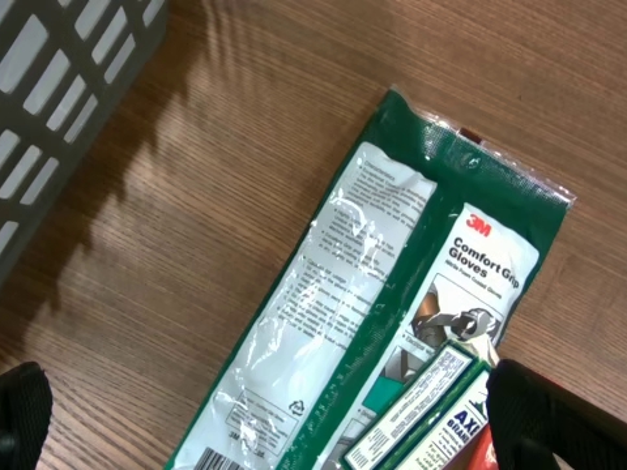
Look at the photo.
Query: sideways move needed to align with the packet at x=303, y=367? Report lengths in inches. Number only. Positive means right.
Result: +0.7
